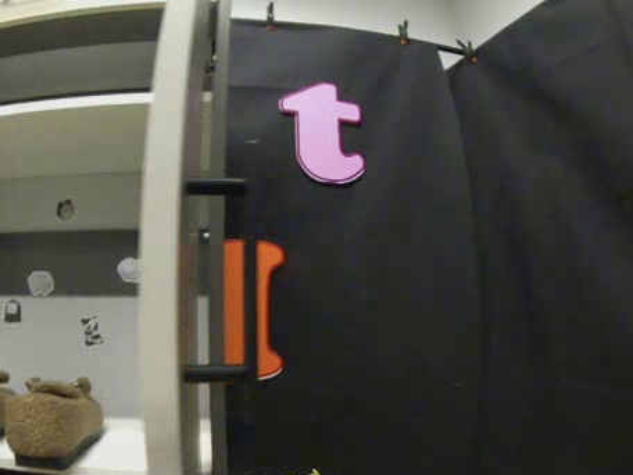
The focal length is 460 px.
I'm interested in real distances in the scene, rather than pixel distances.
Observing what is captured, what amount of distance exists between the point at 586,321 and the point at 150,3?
3.174 ft

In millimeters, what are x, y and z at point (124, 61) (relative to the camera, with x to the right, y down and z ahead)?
(-303, -342, 634)

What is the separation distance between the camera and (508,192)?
1.041m

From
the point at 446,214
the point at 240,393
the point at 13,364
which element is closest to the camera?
the point at 13,364

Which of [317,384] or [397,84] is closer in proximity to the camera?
[317,384]

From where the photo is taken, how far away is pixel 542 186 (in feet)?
3.080

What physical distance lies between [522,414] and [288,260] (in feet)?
2.163

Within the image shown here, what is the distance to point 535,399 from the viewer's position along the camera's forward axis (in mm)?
825

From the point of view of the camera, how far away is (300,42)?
3.803 feet

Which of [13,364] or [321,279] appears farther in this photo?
[321,279]

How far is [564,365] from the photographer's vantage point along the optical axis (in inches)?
30.68

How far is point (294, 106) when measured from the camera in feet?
3.524

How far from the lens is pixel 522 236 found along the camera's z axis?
96.5cm

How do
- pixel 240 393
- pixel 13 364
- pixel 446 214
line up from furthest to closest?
pixel 446 214 → pixel 240 393 → pixel 13 364

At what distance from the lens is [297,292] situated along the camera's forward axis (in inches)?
36.97

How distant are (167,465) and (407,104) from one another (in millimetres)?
1174

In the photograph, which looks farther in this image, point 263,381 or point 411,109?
point 411,109

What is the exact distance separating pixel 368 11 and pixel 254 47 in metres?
1.110

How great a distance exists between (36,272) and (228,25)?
0.540 meters

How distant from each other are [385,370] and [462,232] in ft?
1.379

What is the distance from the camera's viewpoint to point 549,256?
88.6 centimetres

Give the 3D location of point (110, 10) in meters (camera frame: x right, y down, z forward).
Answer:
(-0.262, -0.364, 0.485)

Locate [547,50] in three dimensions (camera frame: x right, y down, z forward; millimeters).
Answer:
(616, -567, 952)
